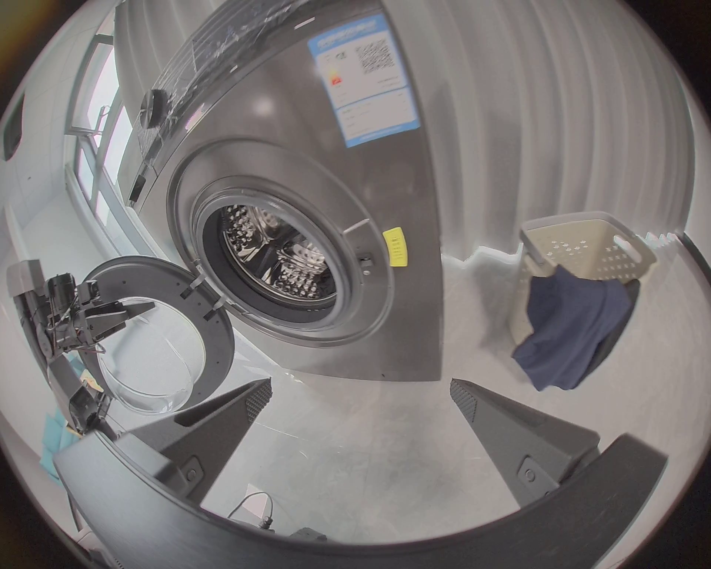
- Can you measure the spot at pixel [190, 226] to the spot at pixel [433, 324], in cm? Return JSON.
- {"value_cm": 47.5}
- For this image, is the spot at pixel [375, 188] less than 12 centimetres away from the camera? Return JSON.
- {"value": false}
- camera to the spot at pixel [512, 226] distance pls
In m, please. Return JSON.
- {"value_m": 0.648}
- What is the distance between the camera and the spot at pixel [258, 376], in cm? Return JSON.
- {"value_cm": 73.3}
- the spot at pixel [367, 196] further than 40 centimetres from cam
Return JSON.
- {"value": false}
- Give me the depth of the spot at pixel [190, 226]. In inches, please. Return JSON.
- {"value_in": 11.0}
